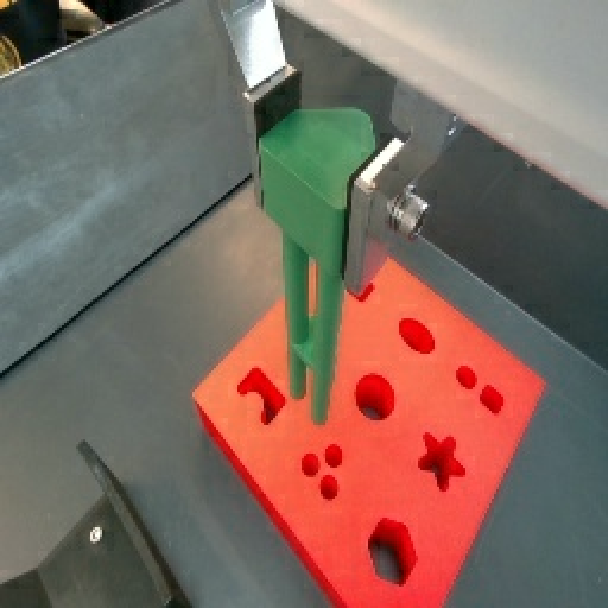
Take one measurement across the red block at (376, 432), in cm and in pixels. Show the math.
True span ≈ 22.8 cm
Edge pixels: (286, 533), (473, 325)
Apparent span = √((473 - 286)² + (533 - 325)²) = 280 px
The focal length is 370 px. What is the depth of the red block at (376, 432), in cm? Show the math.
Depth = focal length × true span / apparent span = 370 × 22.8 / 280 = 30.1 cm
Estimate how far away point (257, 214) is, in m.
0.51
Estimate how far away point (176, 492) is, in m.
0.34
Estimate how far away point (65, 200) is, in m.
0.43
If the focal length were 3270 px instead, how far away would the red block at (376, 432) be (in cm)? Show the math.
Depth = focal length × true span / apparent span = 3270 × 22.8 / 280 = 266.3 cm
